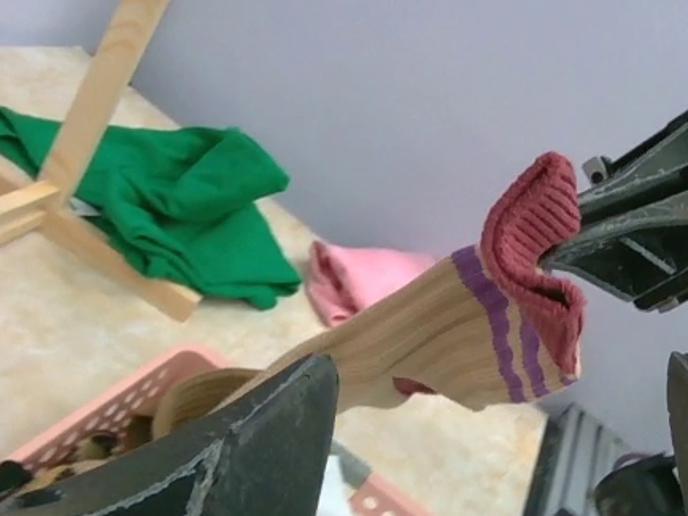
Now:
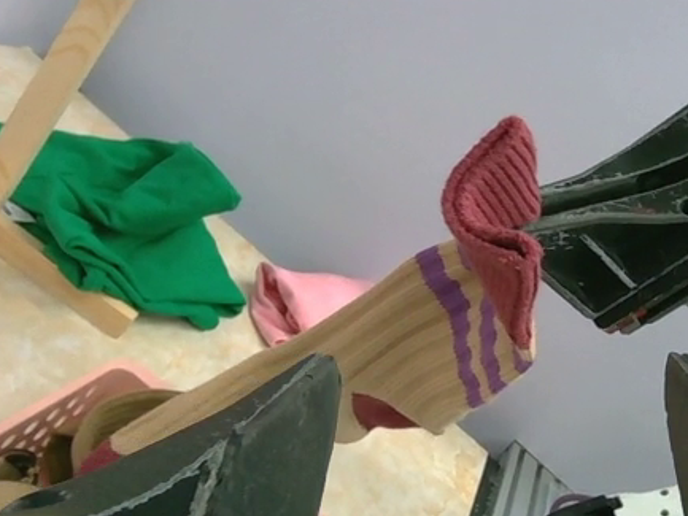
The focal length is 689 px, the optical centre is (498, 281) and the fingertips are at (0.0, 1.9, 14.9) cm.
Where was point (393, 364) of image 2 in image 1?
[433, 354]
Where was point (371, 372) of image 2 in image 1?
[411, 360]
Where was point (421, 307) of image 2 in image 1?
[459, 303]
